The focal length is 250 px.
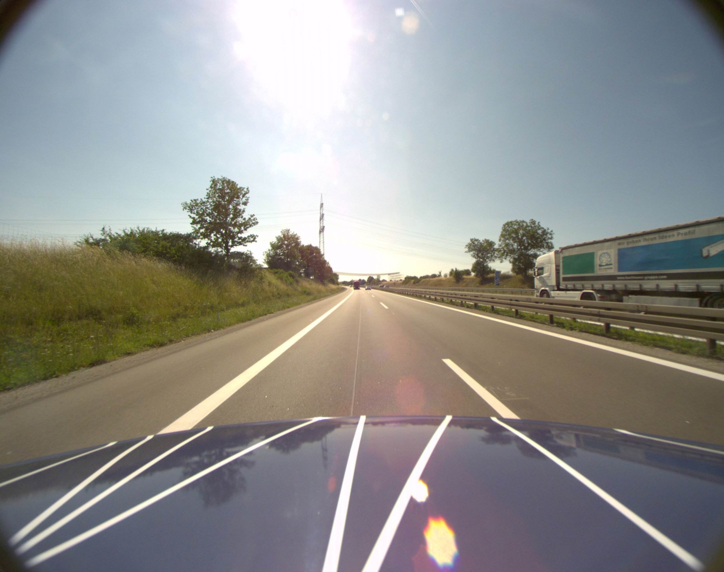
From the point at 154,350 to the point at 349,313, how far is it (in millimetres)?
9393

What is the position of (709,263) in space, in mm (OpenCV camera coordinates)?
(13472, -999, 9896)

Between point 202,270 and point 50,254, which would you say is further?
point 202,270

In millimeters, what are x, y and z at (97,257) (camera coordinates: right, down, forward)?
(-12876, -1495, 12332)

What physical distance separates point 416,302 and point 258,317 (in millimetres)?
13271

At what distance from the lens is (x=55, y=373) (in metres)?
5.08

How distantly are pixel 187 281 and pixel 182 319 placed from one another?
4452mm

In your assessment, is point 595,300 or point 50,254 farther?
point 595,300

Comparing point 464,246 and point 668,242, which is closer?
point 668,242

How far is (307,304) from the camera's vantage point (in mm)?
24872

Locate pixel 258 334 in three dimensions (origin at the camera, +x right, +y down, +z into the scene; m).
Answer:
(-3.86, 1.68, 9.33)

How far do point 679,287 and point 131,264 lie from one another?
84.9ft

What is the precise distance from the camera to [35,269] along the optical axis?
8952mm

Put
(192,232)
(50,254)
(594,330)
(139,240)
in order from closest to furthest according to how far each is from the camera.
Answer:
(594,330) < (50,254) < (139,240) < (192,232)

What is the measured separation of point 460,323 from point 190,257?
64.1 ft

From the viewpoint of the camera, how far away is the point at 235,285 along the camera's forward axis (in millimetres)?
20512

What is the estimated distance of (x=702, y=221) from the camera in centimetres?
1010

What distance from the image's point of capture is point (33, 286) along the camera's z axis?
7.98m

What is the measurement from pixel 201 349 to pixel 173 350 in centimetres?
90

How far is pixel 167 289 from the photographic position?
42.4ft

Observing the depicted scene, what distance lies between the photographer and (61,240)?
13035 mm

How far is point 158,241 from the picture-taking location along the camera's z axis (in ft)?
61.6

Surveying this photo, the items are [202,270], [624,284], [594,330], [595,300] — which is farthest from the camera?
[202,270]
